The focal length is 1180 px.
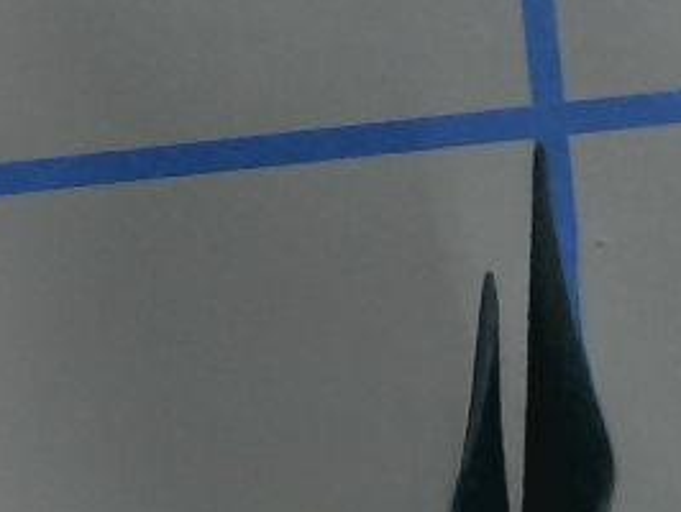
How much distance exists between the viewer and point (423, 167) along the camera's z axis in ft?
1.168

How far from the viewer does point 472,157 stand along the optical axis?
35.4 cm

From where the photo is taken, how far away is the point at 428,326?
36.1cm

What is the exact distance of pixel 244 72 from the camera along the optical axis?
1.181 ft

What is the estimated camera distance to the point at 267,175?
0.362 metres

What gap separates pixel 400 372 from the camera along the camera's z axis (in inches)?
14.29

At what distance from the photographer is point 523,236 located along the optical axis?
0.354 meters

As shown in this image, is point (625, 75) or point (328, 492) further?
point (328, 492)

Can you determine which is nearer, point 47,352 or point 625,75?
point 625,75

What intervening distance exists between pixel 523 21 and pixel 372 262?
8.6 centimetres

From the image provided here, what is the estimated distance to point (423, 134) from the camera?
35.5 cm

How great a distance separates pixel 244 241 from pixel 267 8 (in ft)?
0.235

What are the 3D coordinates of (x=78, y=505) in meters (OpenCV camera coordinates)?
(-0.081, 0.077, 0.380)

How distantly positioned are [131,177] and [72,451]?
0.087m

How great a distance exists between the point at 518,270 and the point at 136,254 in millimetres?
117

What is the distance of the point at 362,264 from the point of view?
0.361 m

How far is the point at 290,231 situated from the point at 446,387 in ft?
0.220

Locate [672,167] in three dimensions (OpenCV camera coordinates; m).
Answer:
(0.099, -0.026, 0.346)

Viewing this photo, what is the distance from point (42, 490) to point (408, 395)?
11.8 cm

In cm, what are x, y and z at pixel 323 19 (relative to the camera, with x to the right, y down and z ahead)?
(-0.5, -7.2, 35.5)
